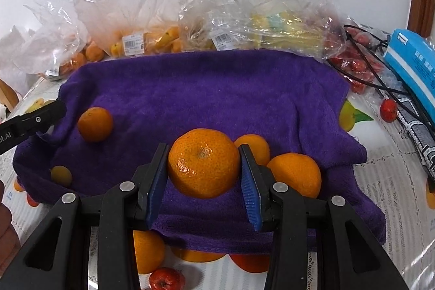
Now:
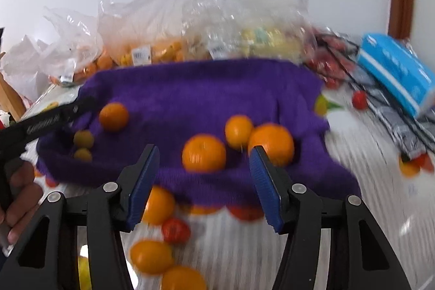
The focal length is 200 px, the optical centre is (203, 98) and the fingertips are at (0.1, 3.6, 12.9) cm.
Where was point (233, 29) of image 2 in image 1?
[243, 15]
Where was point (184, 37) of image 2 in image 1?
[183, 22]
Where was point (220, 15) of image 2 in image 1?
out of view
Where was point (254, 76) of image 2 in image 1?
[268, 74]
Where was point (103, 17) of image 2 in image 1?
[79, 2]
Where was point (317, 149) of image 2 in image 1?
[346, 179]
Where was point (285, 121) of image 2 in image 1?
[307, 135]
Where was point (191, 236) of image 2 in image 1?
[184, 288]
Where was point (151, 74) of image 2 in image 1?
[143, 68]
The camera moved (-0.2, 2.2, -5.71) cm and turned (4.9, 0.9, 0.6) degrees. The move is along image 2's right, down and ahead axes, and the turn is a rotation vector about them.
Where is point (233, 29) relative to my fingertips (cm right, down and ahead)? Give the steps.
Match in image 1: (243, 15)
Lens distortion: small
With the camera's turn undone = (243, 15) rotated by (-4.9, -0.9, -0.6) degrees = (238, 34)
Parallax in x = 238 - 233 = 5 px, too small to triangulate
Depth by eye ≈ 29.8 cm
Right of the camera ≈ 4.7 cm
Down from the camera ≈ -10.7 cm
From the fingertips = (right, down, depth) - fingertips = (4.7, -10.7, 29.8) - (0.1, 3.6, 12.9) = (4.6, -14.3, 16.9) cm
Between the fingers? no
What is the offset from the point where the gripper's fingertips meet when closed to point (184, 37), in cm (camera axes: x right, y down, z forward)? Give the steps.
Match in image 1: (183, 22)
Lens distortion: small
With the camera's turn undone = (183, 22) rotated by (-4.9, -0.9, -0.6) degrees = (180, 41)
Parallax in x = 180 - 184 = -4 px, too small to triangulate
Depth by eye ≈ 33.5 cm
Right of the camera ≈ -3.3 cm
Down from the camera ≈ -10.6 cm
From the fingertips = (right, down, depth) - fingertips = (-3.3, -10.6, 33.5) - (0.1, 3.6, 12.9) = (-3.4, -14.2, 20.6) cm
Between the fingers? no
